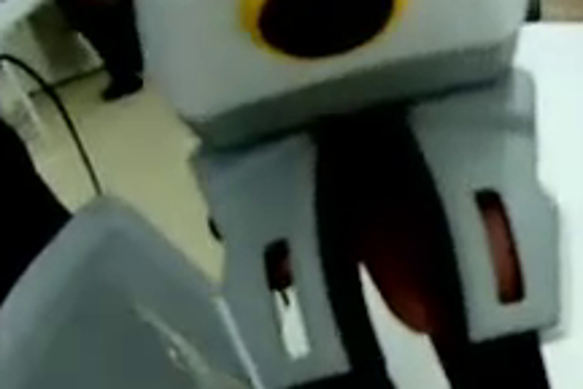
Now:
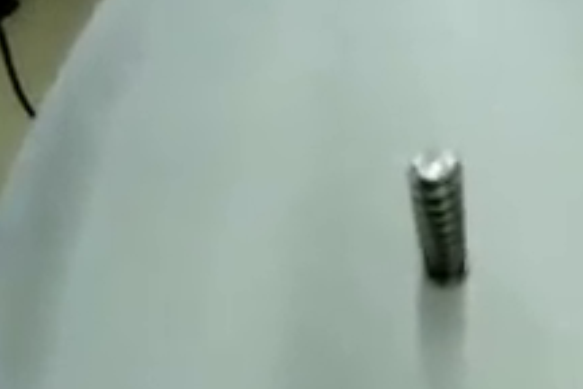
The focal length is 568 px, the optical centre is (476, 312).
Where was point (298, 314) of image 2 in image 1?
out of view
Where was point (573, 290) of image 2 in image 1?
out of view
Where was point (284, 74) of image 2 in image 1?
hidden
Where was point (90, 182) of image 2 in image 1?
[385, 324]
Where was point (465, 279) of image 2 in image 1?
out of view
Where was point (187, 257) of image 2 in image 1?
out of view
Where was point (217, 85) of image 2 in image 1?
hidden
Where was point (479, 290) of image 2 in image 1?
out of view
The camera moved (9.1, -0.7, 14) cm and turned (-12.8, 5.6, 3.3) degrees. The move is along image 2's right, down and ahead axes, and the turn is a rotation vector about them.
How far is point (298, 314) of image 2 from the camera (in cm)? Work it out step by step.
Same point in image 1: out of view, so can't triangulate
Estimated depth ~ 19.6 cm
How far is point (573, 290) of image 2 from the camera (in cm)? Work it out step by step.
Same point in image 1: out of view, so can't triangulate
Estimated depth ~ 19.8 cm
